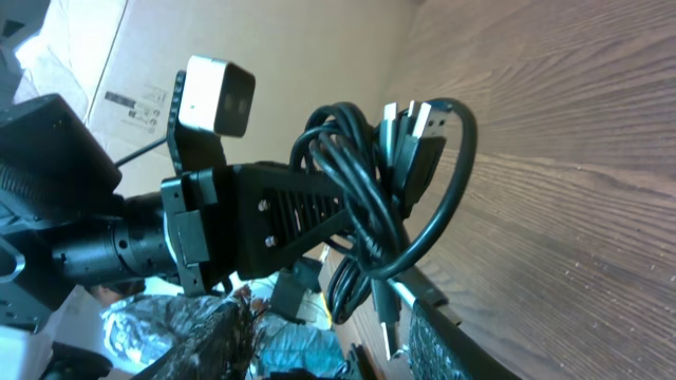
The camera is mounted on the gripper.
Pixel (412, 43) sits 86.1 cm from the camera.
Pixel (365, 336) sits 59.3 cm from the camera.
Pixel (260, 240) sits 19.1 cm from the camera.
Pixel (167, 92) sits 83.7 cm from the camera.
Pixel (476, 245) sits 40.6 cm from the camera.
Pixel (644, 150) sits 26.3 cm from the camera.
